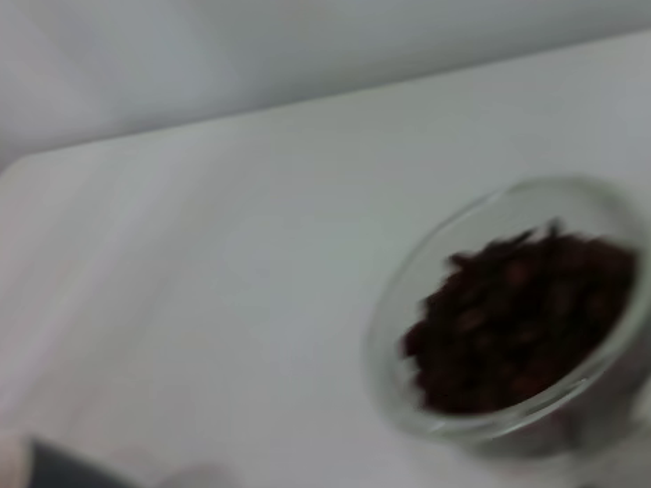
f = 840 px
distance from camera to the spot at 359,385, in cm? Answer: It's 36.0 cm away.
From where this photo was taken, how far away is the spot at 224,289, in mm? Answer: The spot at 224,289 sits about 474 mm away.
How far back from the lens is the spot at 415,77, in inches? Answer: Roughly 20.3 in.
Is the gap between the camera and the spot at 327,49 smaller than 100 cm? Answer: yes
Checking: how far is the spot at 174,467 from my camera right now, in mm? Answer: 401 mm, roughly.
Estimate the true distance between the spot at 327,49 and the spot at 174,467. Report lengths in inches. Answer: Estimated: 10.8 in.
